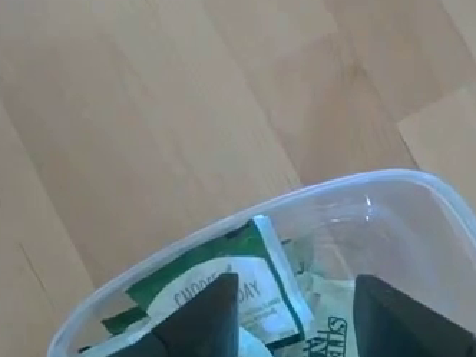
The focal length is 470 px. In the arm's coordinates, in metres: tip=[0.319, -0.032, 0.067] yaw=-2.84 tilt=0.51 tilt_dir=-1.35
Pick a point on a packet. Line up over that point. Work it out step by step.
Packet: at (245, 253)
Where the gripper would land: (281, 301)
Offset right in the image ≈ -0.012 m
Offset up in the image ≈ 0.015 m
Image right, in the arm's axes = (cos(yaw), sin(yaw)) = (cos(-2.84), sin(-2.84)) = (-0.955, -0.297)
Image up, in the arm's axes = (-sin(yaw), cos(yaw)) = (0.297, -0.955)
Move = offset right × image right + offset up × image up = -0.012 × (-0.955, -0.297) + 0.015 × (0.297, -0.955) = (0.016, -0.011) m
Target = tip + move = (0.319, -0.032) + (0.016, -0.011) = (0.335, -0.043) m
Length of the move = √(0.016² + (-0.011)²) = 0.019 m
Lined up already (within 0.02 m)? 0.019 < 0.02, so yes
